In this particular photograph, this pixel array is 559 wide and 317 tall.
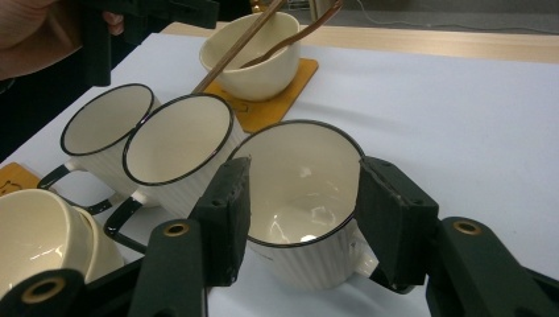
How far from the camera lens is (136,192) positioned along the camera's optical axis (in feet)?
0.658

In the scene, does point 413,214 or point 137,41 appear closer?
point 413,214

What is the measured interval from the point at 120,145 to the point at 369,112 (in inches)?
9.51

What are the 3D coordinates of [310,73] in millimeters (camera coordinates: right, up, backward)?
(41, 111, -368)

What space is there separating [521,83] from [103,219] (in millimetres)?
455

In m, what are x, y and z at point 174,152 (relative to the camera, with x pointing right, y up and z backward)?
(-0.092, 0.007, -0.253)

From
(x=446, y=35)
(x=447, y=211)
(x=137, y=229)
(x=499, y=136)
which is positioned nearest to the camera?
(x=447, y=211)

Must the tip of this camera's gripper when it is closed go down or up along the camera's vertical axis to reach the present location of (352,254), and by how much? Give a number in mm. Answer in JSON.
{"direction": "down", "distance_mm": 49}

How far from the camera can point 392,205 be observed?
75 millimetres

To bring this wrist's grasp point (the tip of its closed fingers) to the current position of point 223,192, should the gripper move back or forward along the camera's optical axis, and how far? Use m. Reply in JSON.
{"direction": "back", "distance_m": 0.031}

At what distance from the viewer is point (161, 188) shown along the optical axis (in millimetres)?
185

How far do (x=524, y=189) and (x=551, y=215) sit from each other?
0.024m

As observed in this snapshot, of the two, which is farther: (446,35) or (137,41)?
(446,35)

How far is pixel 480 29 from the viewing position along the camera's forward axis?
1357mm

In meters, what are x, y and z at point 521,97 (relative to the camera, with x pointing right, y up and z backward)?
(0.233, 0.060, -0.272)

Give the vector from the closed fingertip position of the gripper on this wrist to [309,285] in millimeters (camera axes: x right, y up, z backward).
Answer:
(12, -77, -80)

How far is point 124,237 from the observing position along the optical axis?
202 mm

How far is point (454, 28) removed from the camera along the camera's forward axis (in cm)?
140.7

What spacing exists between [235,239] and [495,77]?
339 millimetres

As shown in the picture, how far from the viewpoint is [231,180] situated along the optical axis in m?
0.088

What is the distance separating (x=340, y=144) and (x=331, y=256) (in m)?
0.068

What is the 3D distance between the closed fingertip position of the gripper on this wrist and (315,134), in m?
0.083

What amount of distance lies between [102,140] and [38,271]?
0.404ft

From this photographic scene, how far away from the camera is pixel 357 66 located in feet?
1.178

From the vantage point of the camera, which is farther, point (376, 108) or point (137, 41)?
point (376, 108)

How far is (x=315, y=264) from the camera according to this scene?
158 millimetres

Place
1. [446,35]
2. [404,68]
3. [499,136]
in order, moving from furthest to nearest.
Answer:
[446,35] > [404,68] > [499,136]
